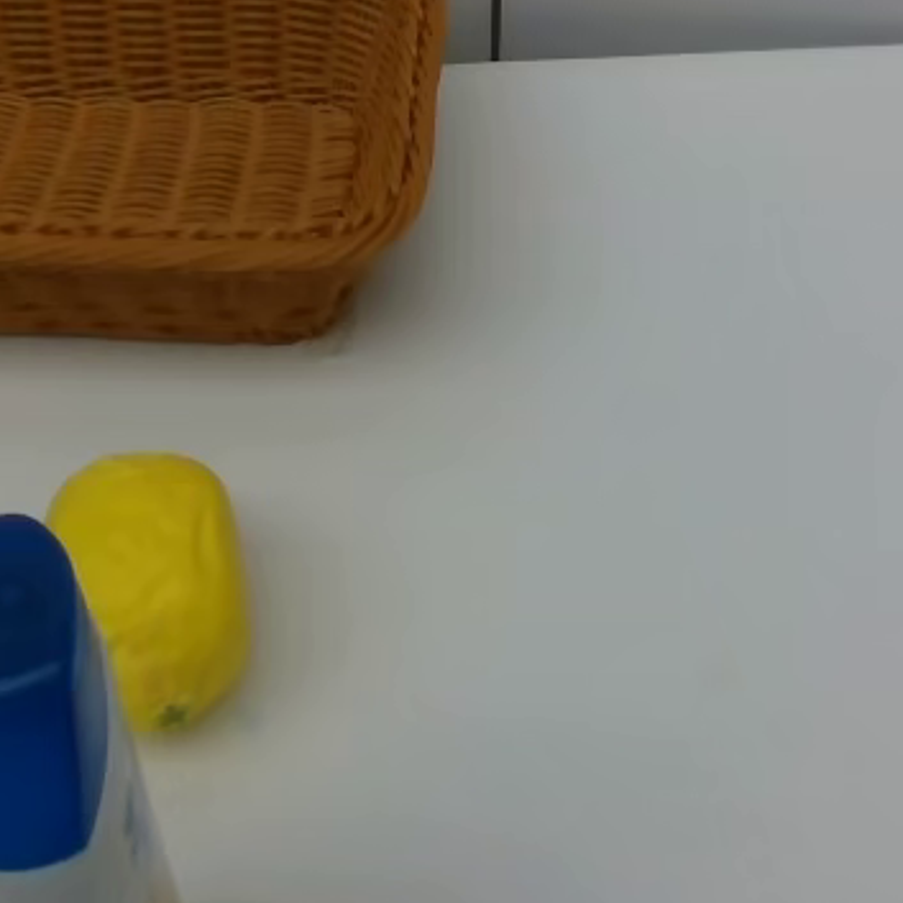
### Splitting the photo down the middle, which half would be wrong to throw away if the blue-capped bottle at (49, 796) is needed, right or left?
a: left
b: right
a: left

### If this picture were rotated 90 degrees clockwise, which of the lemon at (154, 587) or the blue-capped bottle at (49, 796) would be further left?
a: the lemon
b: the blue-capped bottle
b: the blue-capped bottle

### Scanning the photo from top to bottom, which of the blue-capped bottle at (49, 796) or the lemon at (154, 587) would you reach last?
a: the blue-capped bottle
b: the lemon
a: the blue-capped bottle

